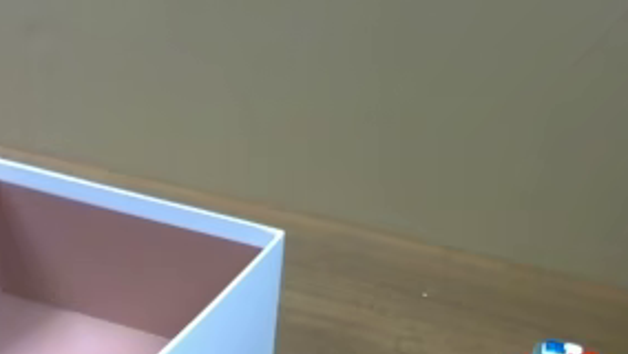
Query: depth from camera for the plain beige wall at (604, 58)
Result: ~21.0 in
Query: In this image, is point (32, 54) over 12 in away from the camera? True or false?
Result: true
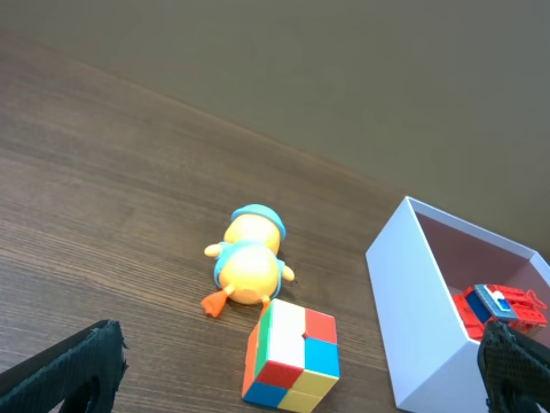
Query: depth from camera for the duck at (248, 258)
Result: ~11.7 in
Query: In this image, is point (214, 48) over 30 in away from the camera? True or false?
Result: false
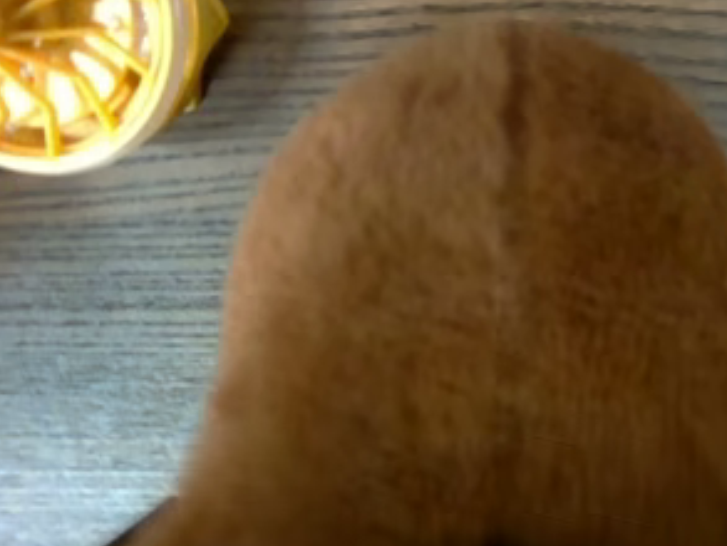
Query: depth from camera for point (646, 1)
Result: ~5.3 in
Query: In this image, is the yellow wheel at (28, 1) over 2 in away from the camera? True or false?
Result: true
